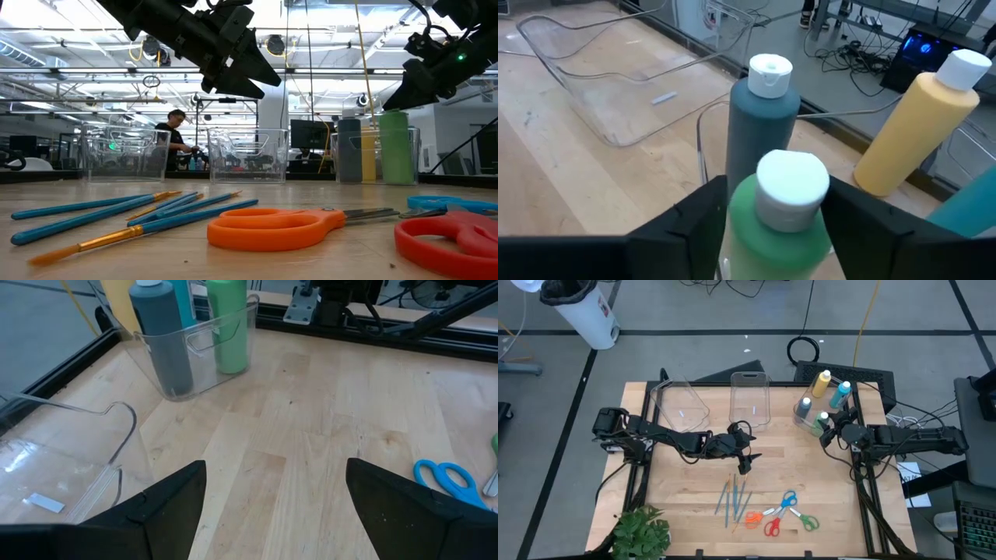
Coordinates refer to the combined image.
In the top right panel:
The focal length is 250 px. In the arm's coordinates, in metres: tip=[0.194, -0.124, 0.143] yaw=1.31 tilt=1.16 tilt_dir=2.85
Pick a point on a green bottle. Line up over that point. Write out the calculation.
Green bottle: pixel (787, 221)
Going straight down, the gripper lands at: (773, 183)
Gap right in the picture ≈ 0.003 m
Gap up in the picture ≈ -0.021 m
Picture right, in the arm's axes = (cos(yaw), sin(yaw)) = (cos(1.31), sin(1.31)) = (0.258, 0.966)
Picture up, in the arm's axes = (-sin(yaw), cos(yaw)) = (-0.966, 0.258)
Move = gap right * picture right + gap up * picture up = 0.003 * (0.258, 0.966) + (-0.021) * (-0.966, 0.258) = (0.021, -0.003) m
Goal = tip + move = (0.194, -0.124) + (0.021, -0.003) = (0.215, -0.127) m
Distance to move = sqrt(0.021^2 + (-0.003)^2) = 0.021 m
Lined up already (within 0.02 m)? 0.021 >= 0.02, so no
